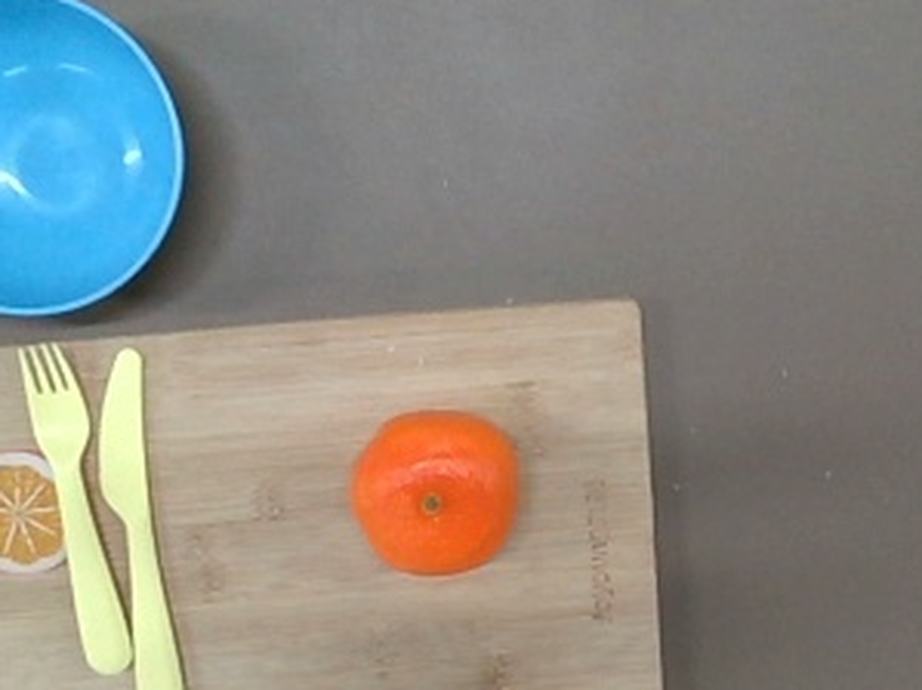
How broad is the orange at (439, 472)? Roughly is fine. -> 7 centimeters
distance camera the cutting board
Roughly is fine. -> 58 centimeters
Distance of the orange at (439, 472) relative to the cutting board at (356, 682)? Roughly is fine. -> 14 centimeters
